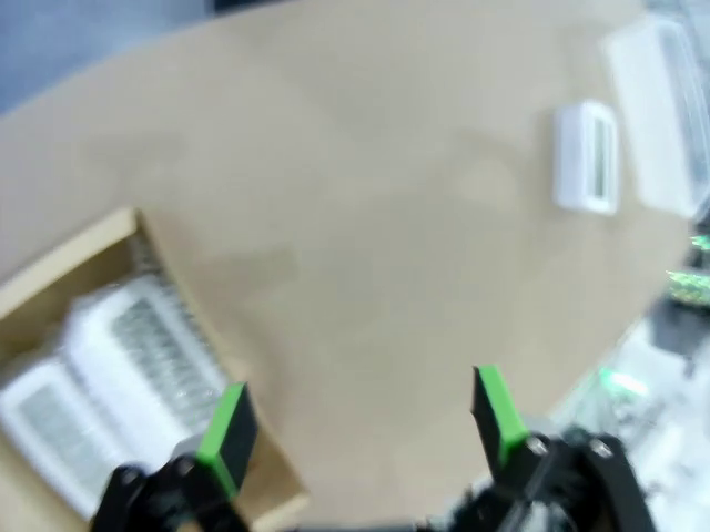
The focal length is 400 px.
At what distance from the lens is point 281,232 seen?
323 millimetres

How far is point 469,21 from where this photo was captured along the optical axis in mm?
369

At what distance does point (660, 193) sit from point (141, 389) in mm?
701

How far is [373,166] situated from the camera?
34.8 cm

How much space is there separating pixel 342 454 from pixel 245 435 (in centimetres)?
28.5

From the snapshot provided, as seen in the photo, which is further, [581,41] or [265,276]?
[581,41]

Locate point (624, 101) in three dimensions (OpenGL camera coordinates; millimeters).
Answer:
(411, 265, -488)

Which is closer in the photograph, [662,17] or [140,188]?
[140,188]

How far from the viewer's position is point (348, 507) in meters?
0.393

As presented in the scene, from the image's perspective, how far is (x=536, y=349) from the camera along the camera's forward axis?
0.482 meters

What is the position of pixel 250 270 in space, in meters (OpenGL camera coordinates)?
(-0.087, 0.001, -0.317)

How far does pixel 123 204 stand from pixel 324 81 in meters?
0.193

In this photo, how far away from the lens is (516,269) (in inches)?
17.45

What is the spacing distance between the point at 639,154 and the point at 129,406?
2.329 ft

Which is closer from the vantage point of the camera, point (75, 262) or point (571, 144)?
point (75, 262)

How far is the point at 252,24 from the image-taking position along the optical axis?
28.4cm

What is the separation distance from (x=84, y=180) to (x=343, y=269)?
0.750 ft

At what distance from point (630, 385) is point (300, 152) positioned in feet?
2.965

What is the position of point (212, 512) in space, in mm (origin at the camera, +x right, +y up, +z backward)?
(-36, -60, -83)

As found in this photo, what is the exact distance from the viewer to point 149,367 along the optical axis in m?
0.224

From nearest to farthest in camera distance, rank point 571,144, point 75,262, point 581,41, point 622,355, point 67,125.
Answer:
point 75,262 < point 67,125 < point 571,144 < point 581,41 < point 622,355

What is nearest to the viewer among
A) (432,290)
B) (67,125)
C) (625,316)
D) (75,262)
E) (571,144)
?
(75,262)

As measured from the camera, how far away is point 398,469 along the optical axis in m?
0.414
